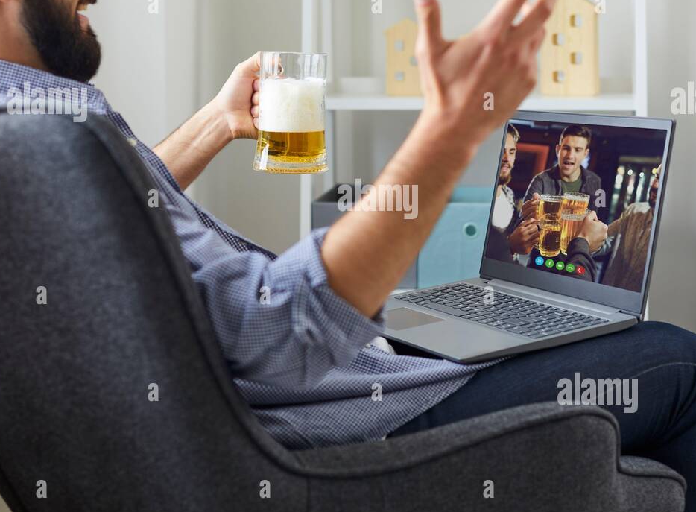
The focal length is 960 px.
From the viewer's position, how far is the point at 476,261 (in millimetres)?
1875

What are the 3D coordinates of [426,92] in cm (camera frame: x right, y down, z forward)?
(6, -13, 74)

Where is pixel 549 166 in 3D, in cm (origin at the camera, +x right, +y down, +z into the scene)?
(31, -14, 145)

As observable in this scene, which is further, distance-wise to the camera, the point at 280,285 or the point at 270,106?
the point at 270,106

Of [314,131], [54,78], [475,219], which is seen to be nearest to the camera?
[54,78]

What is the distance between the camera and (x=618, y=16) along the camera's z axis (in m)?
2.11

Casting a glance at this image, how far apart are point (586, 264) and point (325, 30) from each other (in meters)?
0.94

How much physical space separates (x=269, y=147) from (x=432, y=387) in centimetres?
37

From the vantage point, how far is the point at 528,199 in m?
1.45

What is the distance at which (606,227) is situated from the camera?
4.38ft

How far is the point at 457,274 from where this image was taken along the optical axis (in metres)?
1.87

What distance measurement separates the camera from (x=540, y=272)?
1.41 metres

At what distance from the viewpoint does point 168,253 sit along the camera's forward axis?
723mm

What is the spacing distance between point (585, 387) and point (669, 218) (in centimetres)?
123

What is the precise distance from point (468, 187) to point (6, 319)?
1454 mm

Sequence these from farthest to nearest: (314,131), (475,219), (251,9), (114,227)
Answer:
(251,9) → (475,219) → (314,131) → (114,227)

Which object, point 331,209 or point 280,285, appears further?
point 331,209

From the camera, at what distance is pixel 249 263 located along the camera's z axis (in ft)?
2.74

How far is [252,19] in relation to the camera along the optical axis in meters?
2.24

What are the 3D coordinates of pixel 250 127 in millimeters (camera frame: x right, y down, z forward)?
(-141, -184, 1373)

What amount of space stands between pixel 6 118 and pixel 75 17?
1.19 feet

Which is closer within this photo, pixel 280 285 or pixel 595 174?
pixel 280 285

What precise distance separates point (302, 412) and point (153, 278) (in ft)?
0.95
